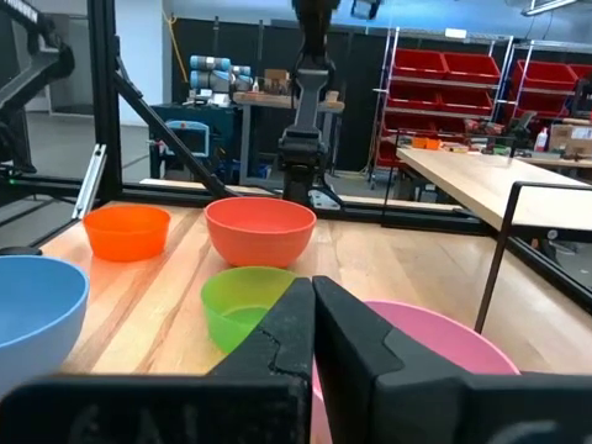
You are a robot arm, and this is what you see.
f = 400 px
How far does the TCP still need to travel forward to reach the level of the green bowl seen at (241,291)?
Approximately 10.9 in.
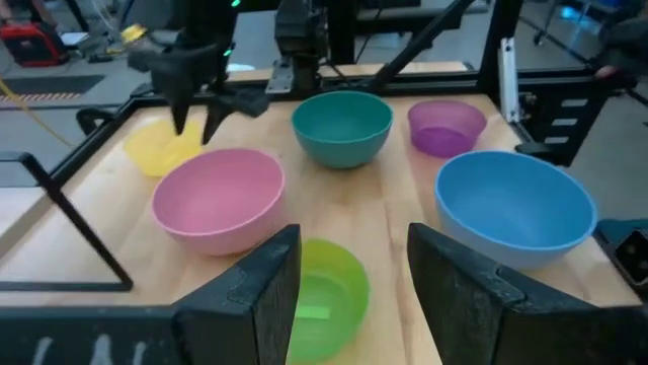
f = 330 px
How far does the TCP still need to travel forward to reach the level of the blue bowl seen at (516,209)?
Approximately 10.0 in.
